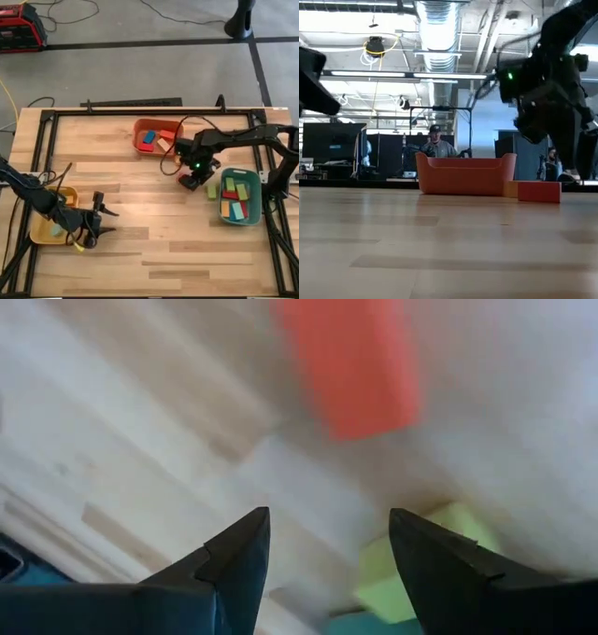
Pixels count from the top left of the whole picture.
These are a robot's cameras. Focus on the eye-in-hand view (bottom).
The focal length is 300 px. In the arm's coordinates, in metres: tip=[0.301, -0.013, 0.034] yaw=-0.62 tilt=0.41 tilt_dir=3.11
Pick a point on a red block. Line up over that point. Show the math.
Red block: at (350, 363)
Going straight down, the gripper lands at: (355, 463)
Gap right in the image: about 0.000 m
Gap up in the image: about 0.053 m
Image right, in the arm's axes = (cos(yaw), sin(yaw)) = (cos(-0.62), sin(-0.62)) = (0.814, -0.581)
Image up, in the arm's axes = (-sin(yaw), cos(yaw)) = (0.581, 0.814)
Move = gap right * image right + gap up * image up = 0.000 * (0.814, -0.581) + 0.053 * (0.581, 0.814) = (0.031, 0.043) m
New position = tip + move = (0.301, -0.013) + (0.031, 0.043) = (0.332, 0.030) m
Length of the move = sqrt(0.031^2 + 0.043^2) = 0.053 m
Lined up to begin with (within 0.02 m)? 0.053 >= 0.02, so no
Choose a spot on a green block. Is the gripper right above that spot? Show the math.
Green block: at (381, 575)
Going straight down, the gripper lands at: (355, 463)
Gap right in the image: about 0.022 m
Gap up in the image: about -0.040 m
Image right, in the arm's axes = (cos(yaw), sin(yaw)) = (cos(-0.62), sin(-0.62)) = (0.814, -0.581)
Image up, in the arm's axes = (-sin(yaw), cos(yaw)) = (0.581, 0.814)
Move = gap right * image right + gap up * image up = 0.022 * (0.814, -0.581) + (-0.040) * (0.581, 0.814) = (-0.005, -0.045) m
New position = tip + move = (0.301, -0.013) + (-0.005, -0.045) = (0.296, -0.058) m
Length of the move = sqrt((-0.005)^2 + (-0.045)^2) = 0.045 m
Lined up (within 0.02 m)? 0.045 >= 0.02, so no
